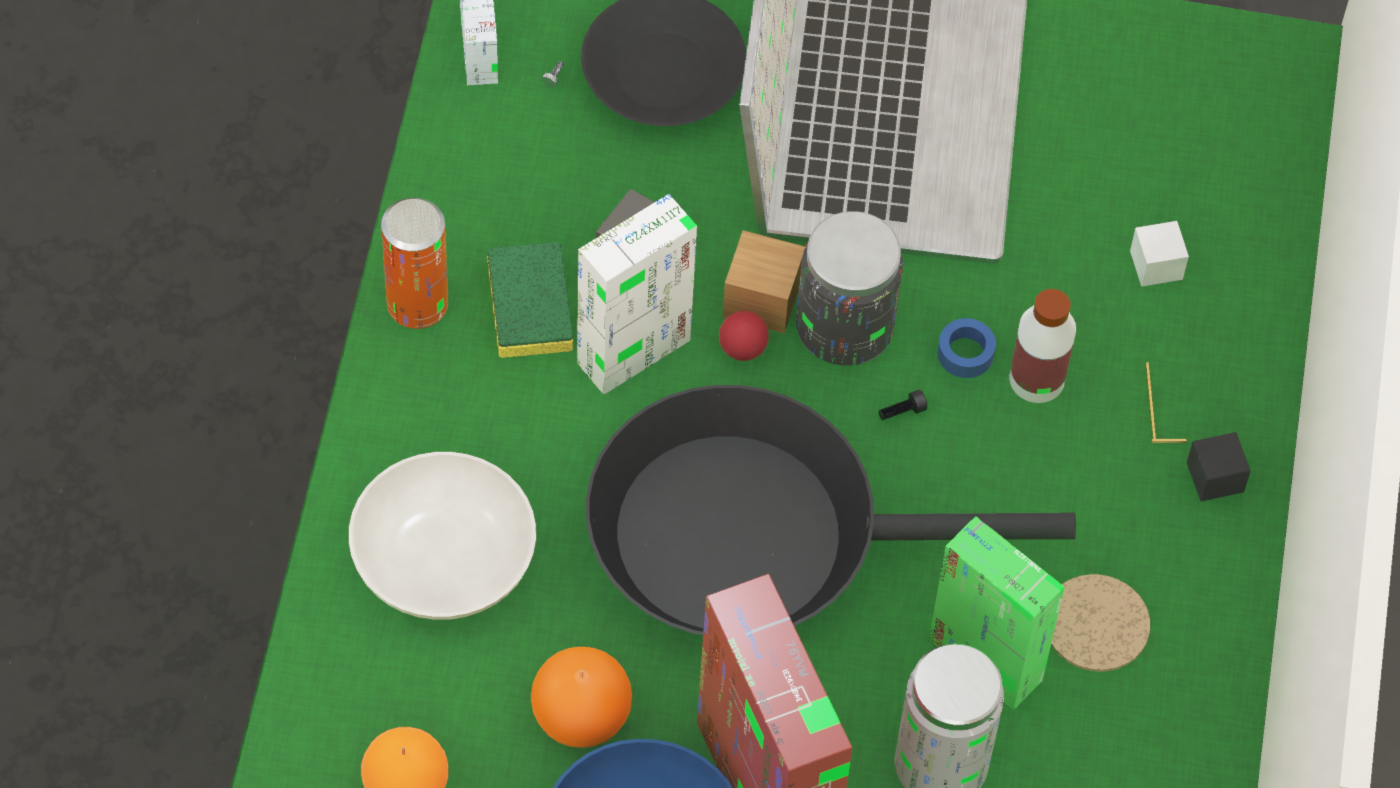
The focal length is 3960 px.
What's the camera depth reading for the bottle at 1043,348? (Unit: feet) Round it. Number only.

11

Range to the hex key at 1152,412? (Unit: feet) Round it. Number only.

11

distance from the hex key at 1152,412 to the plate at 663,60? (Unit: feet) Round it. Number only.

2

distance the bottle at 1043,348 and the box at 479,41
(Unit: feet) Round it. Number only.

2

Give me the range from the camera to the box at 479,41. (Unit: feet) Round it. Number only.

11

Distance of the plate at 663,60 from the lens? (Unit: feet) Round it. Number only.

12

